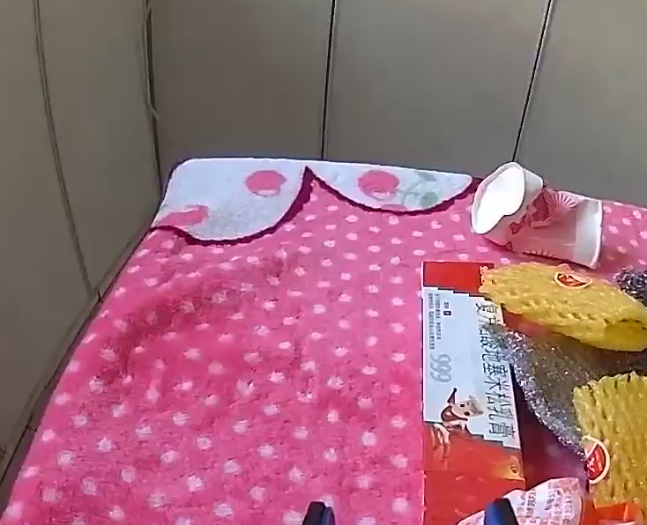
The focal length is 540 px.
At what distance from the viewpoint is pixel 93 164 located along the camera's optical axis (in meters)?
0.927

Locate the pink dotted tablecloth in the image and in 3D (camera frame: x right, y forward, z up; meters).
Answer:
(205, 417), at (-0.053, 0.230, -0.066)

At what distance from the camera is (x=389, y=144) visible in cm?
112.0

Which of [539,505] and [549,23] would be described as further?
[549,23]

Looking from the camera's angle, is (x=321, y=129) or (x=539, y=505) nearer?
(x=539, y=505)

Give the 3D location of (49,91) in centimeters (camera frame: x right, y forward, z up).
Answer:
(-42.9, 74.7, 28.5)

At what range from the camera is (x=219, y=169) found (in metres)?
0.405

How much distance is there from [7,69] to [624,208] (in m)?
0.758

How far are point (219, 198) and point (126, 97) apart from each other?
2.533 feet

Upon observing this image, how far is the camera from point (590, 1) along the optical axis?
869 millimetres

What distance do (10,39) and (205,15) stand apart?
0.465 m

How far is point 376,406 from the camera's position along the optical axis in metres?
0.238

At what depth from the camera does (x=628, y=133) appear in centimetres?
99.9

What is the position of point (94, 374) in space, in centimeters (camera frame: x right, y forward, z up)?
(-11.1, 24.1, -4.8)

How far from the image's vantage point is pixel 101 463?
0.204m

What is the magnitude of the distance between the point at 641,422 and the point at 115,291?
0.269 meters

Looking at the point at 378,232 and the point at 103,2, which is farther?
the point at 103,2

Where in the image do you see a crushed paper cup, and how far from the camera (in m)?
(535, 215), 0.336 m

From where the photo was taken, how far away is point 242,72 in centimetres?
107.2
